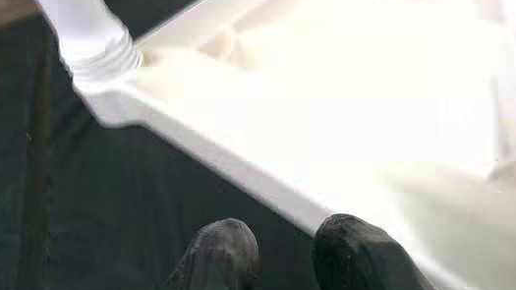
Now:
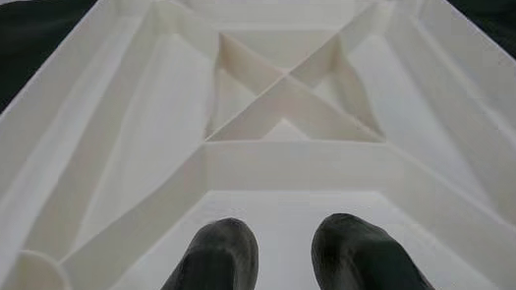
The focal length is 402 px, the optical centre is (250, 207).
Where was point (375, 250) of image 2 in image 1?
on the gripper
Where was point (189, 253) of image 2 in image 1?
on the gripper
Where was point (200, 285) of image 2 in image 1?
on the gripper
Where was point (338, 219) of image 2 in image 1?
on the gripper
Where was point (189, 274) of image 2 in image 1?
on the gripper
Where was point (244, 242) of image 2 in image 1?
on the gripper
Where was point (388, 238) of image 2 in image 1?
on the gripper
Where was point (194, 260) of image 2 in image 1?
on the gripper
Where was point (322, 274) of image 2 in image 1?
on the gripper
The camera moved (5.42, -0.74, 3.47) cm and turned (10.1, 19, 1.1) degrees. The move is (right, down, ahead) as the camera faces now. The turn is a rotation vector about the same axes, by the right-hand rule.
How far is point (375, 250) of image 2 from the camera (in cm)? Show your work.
Same point in image 1: it moves with the camera, so can't triangulate
Estimated depth ≈ 7.3 cm
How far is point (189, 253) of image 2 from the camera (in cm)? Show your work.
Same point in image 1: it moves with the camera, so can't triangulate
Estimated depth ≈ 7.8 cm
